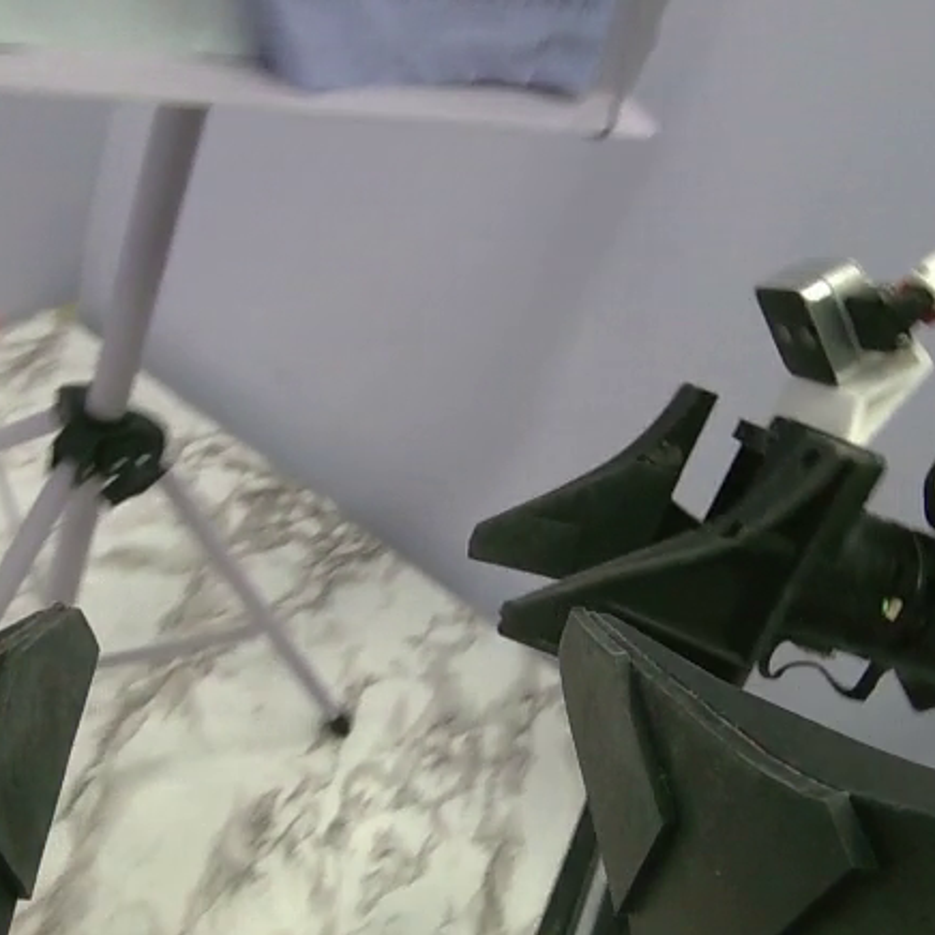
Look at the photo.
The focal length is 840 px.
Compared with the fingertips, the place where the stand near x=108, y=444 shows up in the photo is higher.
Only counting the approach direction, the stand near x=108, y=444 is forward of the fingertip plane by 21.0 cm.
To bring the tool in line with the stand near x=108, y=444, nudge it left.
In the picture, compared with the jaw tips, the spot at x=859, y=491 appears higher.
